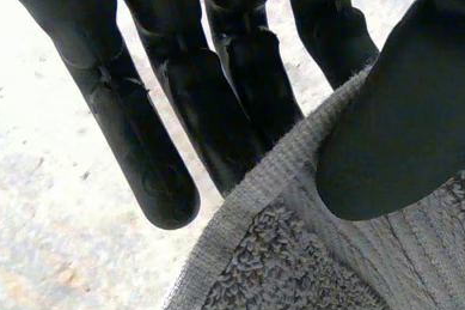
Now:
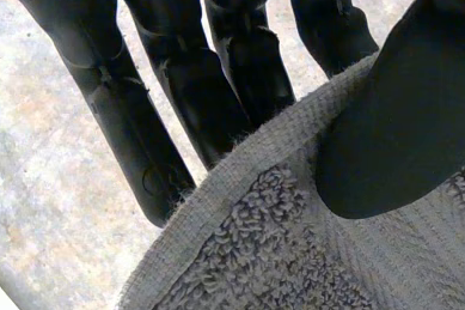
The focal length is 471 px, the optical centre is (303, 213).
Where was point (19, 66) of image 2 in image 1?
out of view
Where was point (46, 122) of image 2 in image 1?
out of view
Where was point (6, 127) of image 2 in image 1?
out of view
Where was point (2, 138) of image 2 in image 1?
out of view
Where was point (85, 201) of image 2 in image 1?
out of view
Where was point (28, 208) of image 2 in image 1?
out of view
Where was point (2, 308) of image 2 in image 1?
out of view
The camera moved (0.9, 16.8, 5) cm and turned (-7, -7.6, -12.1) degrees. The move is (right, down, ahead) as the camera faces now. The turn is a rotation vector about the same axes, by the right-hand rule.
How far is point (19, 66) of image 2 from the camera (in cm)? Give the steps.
Match in image 1: out of view, so can't triangulate
Depth ≈ 61.1 cm
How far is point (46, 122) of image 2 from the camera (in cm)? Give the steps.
Match in image 1: out of view, so can't triangulate
Depth ≈ 62.3 cm
